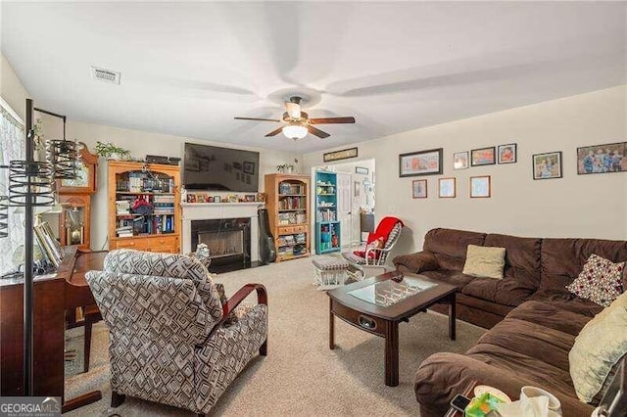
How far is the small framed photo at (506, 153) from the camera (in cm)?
362.9
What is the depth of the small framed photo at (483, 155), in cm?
384.3
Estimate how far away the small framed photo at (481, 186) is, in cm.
388.2
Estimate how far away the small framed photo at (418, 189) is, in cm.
455.1
